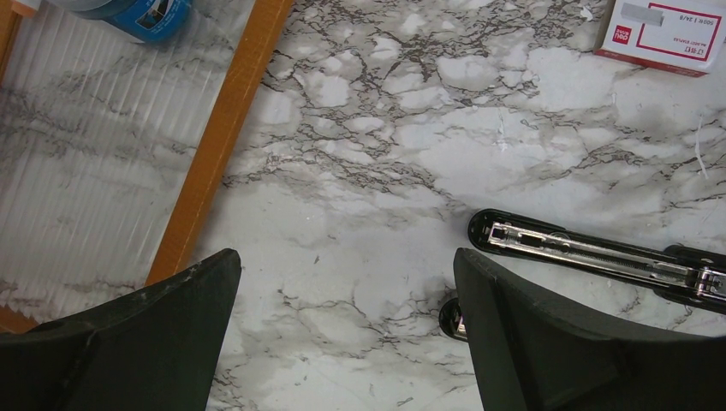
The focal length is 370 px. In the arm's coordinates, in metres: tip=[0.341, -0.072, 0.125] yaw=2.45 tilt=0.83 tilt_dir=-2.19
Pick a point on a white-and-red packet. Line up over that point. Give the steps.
White-and-red packet: at (663, 34)
Going straight down, the gripper lands at: (366, 230)
Offset right in the image ≈ 0.185 m
Offset up in the image ≈ 0.125 m
Image right, in the arm's axes = (cos(yaw), sin(yaw)) = (cos(2.45), sin(2.45)) = (-0.770, 0.638)
Image up, in the arm's axes = (-sin(yaw), cos(yaw)) = (-0.638, -0.770)
Move = offset right × image right + offset up × image up = 0.185 × (-0.770, 0.638) + 0.125 × (-0.638, -0.770) = (-0.222, 0.022) m
Goal = tip + move = (0.341, -0.072) + (-0.222, 0.022) = (0.119, -0.050) m
Length of the move = √((-0.222)² + 0.022²) = 0.223 m
Lined up before the move (within 0.02 m)? 0.223 ≥ 0.02, so no
